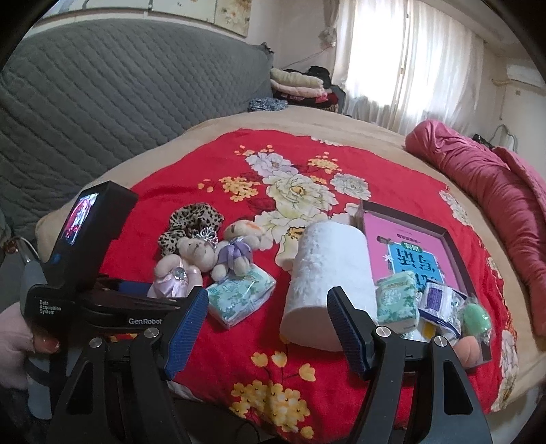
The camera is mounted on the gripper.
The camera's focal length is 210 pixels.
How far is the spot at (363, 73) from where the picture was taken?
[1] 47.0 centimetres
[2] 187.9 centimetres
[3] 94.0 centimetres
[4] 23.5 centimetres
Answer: [2] 187.9 centimetres
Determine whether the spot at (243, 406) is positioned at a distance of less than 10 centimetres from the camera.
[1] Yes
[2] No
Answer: [2] No
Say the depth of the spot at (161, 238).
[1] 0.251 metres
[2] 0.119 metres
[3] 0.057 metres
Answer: [1] 0.251 metres
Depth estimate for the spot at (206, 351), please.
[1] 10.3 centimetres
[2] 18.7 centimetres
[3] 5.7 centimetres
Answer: [2] 18.7 centimetres
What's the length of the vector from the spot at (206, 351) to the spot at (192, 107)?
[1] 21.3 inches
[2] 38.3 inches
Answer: [2] 38.3 inches
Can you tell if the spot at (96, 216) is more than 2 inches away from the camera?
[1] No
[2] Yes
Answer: [2] Yes
